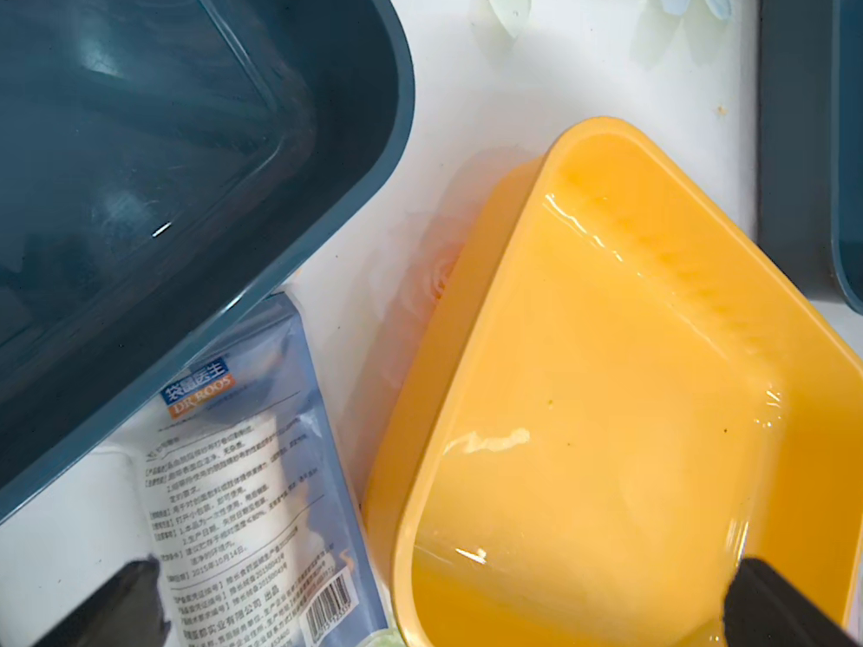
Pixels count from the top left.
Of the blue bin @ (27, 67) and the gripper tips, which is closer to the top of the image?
the blue bin @ (27, 67)
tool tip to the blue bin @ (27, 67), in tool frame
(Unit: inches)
left 6.3 in, up 2.0 in, forward 6.5 in
